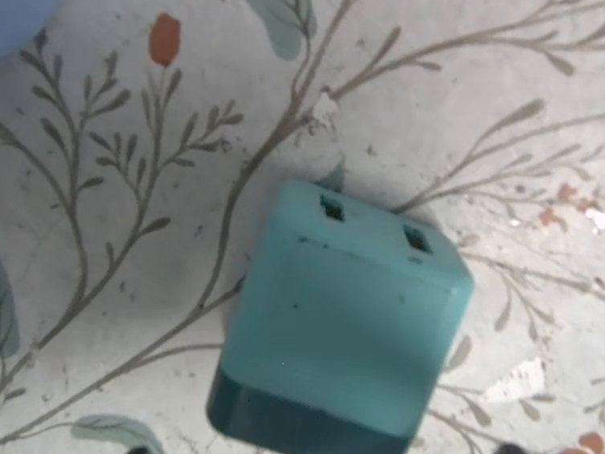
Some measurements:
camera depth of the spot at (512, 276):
4.9 inches
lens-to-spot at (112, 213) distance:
4.8 inches
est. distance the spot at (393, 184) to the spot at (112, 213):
2.5 inches
